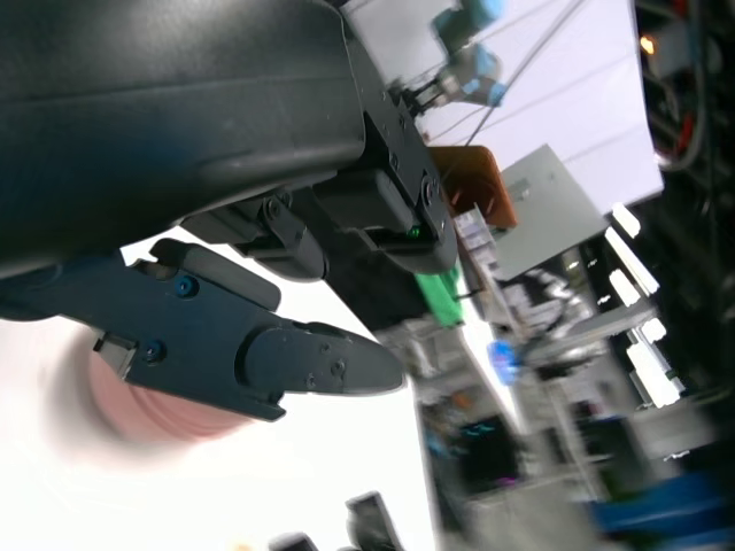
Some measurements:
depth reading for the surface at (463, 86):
1.25 m.
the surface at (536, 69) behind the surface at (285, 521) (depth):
1.64 m.
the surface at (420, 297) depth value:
1.13 m.
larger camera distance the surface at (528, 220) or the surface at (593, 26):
The surface at (593, 26).
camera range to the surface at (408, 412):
0.79 m.
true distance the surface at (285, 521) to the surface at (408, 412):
0.41 m.
